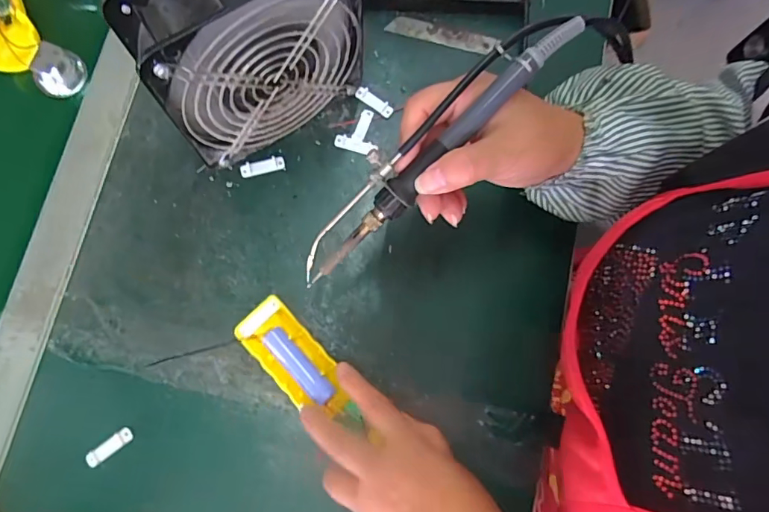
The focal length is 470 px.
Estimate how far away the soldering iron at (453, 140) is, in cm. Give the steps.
Edges: (308, 282), (575, 16)
Physical size across the view ≈ 21.9 cm
Apparent size = √((575 − 308)² + (282 − 16)²) = 377 px
Depth = focal length × physical size ÷ apparent size = 470 × 21.9 ÷ 377 = 27.3 cm
